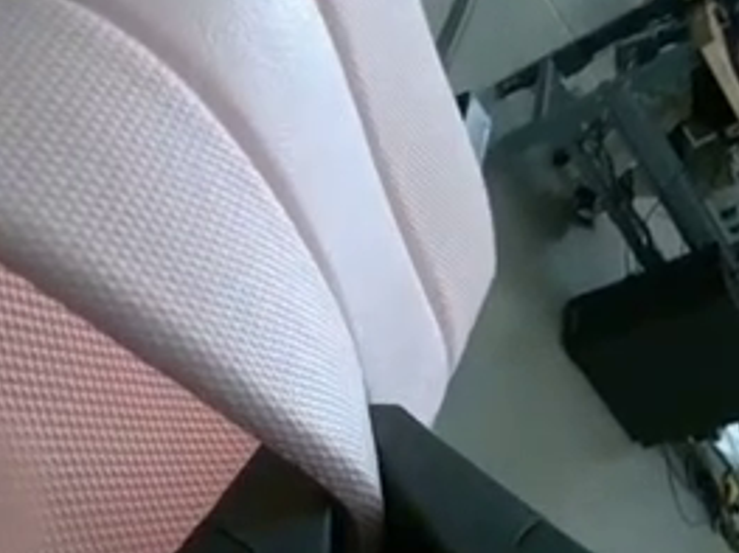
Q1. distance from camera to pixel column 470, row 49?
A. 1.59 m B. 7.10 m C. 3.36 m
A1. C. 3.36 m

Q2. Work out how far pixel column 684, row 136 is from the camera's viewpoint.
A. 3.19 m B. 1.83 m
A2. A. 3.19 m

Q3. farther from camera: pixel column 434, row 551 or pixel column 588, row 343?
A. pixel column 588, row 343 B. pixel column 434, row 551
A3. A. pixel column 588, row 343

